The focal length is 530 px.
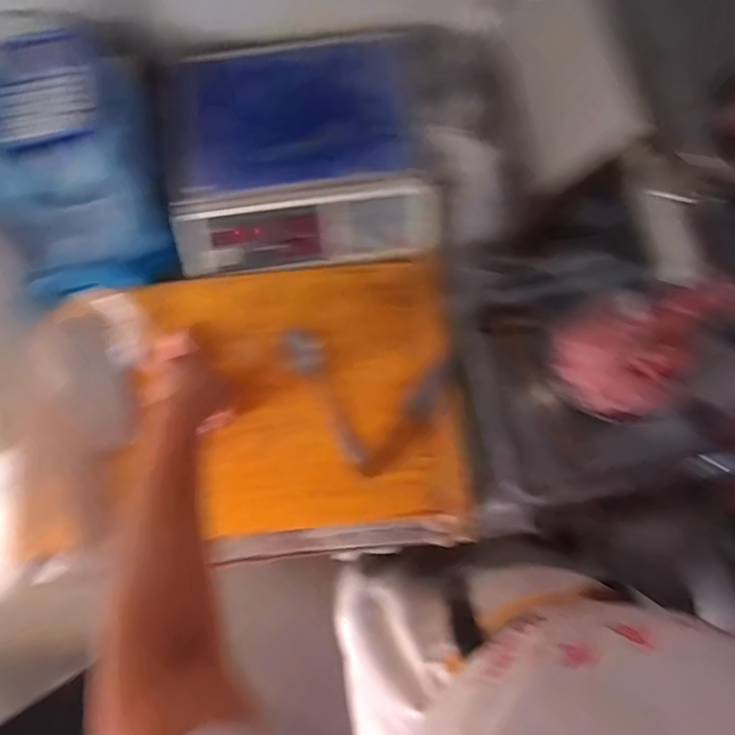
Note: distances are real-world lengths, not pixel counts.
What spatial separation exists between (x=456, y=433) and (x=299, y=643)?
93.6cm

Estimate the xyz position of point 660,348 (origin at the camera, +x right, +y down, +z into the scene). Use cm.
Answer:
(33.6, -2.0, 64.4)

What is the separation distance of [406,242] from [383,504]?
0.38 m

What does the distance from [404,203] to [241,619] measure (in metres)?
1.11

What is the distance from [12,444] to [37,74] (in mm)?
500

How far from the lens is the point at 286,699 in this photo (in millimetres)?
1288

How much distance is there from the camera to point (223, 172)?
2.514 ft

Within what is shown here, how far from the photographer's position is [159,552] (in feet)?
1.22

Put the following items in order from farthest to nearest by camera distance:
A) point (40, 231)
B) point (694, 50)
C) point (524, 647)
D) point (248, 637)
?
point (248, 637) → point (40, 231) → point (694, 50) → point (524, 647)

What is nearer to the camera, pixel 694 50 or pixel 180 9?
pixel 694 50

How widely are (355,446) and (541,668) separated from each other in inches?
14.95

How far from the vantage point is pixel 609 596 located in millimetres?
519

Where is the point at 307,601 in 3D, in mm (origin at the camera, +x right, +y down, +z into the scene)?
(-161, 617, 1348)

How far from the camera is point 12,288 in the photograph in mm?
695

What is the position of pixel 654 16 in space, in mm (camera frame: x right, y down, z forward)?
(274, -337, 553)

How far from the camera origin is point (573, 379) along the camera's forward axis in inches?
28.18

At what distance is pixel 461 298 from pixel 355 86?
1.072 ft

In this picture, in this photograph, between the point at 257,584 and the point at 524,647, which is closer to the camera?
the point at 524,647

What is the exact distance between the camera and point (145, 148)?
728 millimetres

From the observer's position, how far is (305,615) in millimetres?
1348

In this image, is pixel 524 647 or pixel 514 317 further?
pixel 514 317

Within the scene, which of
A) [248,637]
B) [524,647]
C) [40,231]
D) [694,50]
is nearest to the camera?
[524,647]

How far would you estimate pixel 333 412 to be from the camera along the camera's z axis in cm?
70.6
